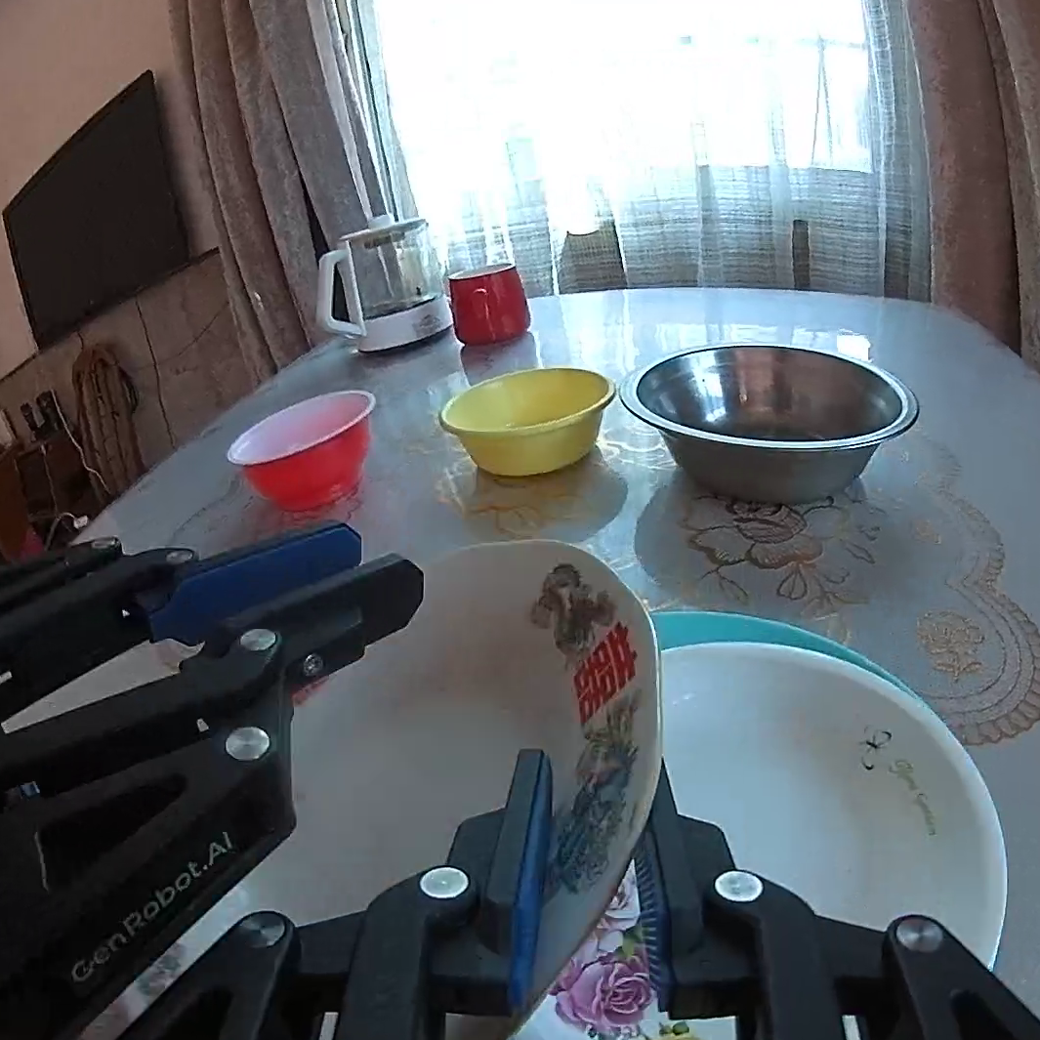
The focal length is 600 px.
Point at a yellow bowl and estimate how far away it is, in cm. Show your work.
Position in the image: (518, 430)
Edge pixels: (458, 438), (606, 405)
Size in the image = √((606 − 458)² + (438 − 405)²) = 152 px
Actual size ≈ 9.1 cm
Depth = focal length × actual size ÷ size in the image = 600 × 9.1 ÷ 152 = 35.9 cm
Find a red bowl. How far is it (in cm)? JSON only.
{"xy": [301, 456], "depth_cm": 34.0}
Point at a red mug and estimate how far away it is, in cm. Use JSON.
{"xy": [491, 311], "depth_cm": 59.6}
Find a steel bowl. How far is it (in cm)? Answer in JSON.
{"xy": [757, 421], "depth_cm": 36.7}
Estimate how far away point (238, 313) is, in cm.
110.0
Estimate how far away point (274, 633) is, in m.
0.102
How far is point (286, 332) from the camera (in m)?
1.136
